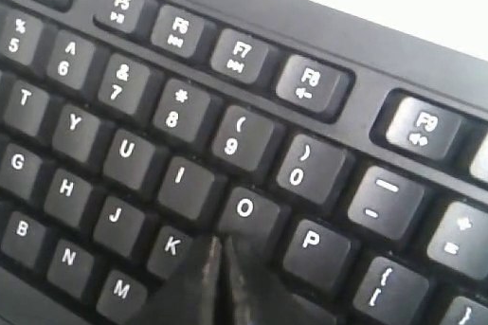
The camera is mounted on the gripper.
The lateral correction needed for the keyboard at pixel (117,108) is to the left.
The lateral correction needed for the space bar is to the left.
The space bar lies ahead of the gripper tips, along the gripper axis, by 1 in.
For the arm to point straight at the space bar, its up/down shift in the gripper's own frame is 1 in down.
From the viewpoint of this photo, the keyboard is 5 in away.
Going by the hand-eye camera, the hand must shift toward the keyboard up.
